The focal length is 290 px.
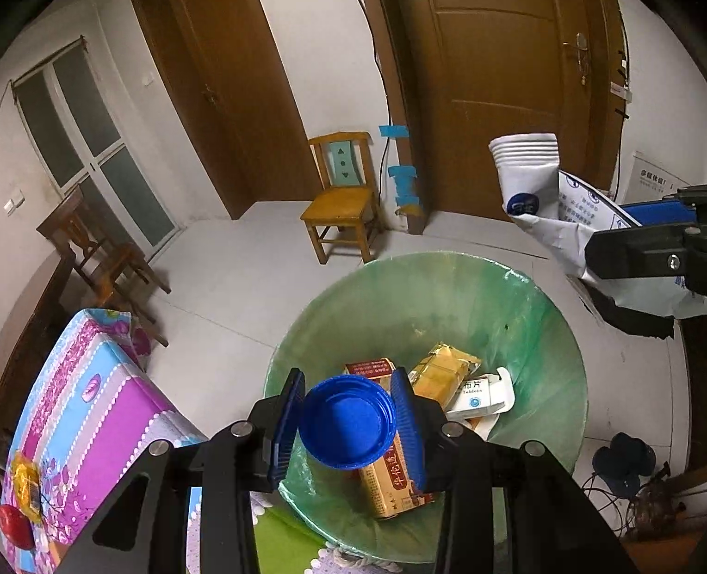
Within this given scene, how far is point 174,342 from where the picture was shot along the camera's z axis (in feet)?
3.889

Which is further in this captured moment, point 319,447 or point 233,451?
point 319,447

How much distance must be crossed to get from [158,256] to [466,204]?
2182 millimetres

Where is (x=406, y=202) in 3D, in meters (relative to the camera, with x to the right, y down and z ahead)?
(0.232, -0.372, 1.192)

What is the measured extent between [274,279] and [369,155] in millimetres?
716

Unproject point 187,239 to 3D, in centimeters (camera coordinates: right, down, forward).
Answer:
(-126.4, -37.9, 187.2)

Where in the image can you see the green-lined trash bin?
(524, 321)

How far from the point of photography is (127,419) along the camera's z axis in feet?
0.574

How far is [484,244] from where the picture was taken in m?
1.171

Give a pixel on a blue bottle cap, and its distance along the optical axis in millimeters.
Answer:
(346, 420), 100 millimeters

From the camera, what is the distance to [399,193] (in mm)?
1167

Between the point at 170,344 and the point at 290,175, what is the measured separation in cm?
118.4

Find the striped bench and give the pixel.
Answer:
(94, 404)

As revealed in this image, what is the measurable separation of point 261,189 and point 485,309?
1.874 metres

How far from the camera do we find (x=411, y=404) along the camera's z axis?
8.7 cm

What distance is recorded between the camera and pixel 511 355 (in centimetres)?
24.1

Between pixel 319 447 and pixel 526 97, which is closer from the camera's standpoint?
pixel 319 447

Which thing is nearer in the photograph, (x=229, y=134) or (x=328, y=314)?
(x=328, y=314)

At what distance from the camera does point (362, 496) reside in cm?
19.2

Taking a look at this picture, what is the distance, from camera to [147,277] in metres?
1.628
